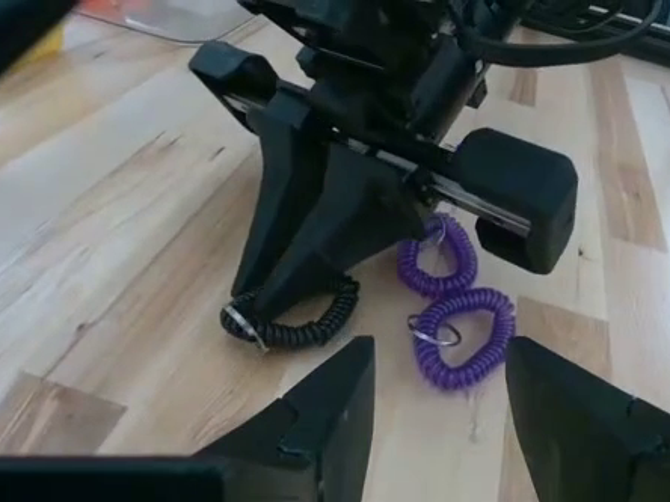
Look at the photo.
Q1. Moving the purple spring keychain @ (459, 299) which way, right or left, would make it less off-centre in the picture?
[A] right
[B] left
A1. B

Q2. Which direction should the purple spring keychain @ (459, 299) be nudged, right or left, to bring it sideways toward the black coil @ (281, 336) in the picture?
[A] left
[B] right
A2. A

